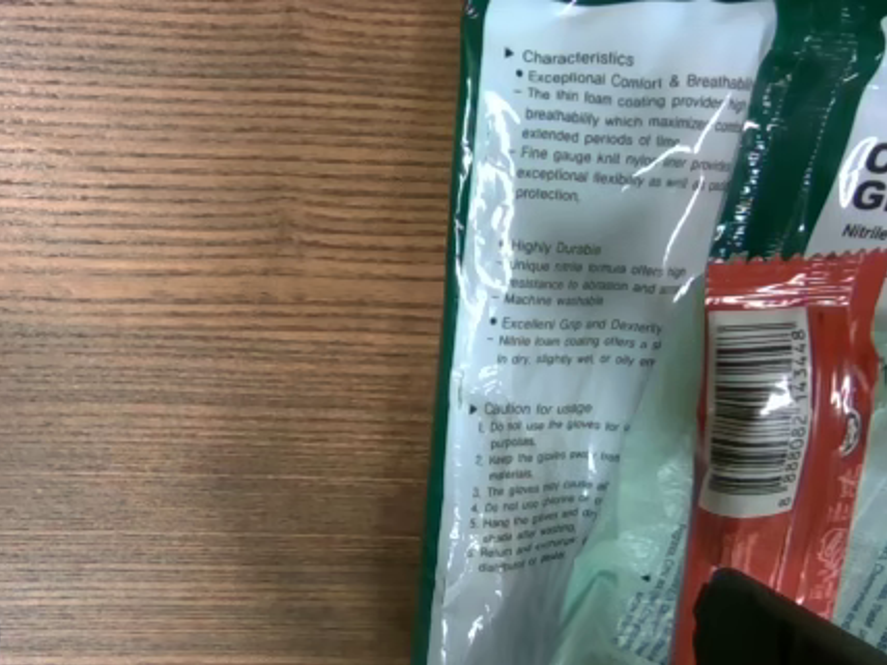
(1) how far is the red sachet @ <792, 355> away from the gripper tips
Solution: about 0.075m
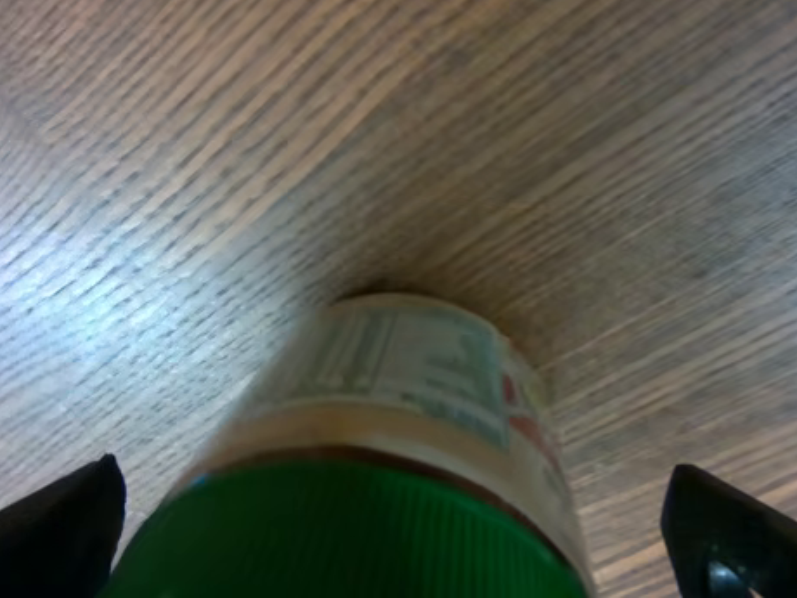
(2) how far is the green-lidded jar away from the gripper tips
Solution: about 0.028m
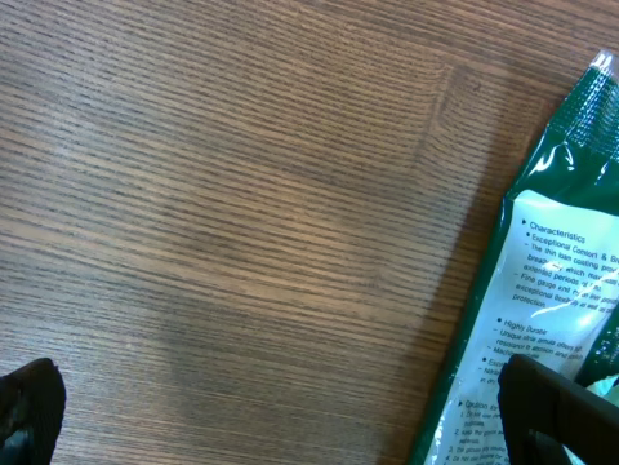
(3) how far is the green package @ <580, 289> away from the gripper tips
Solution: about 0.116m
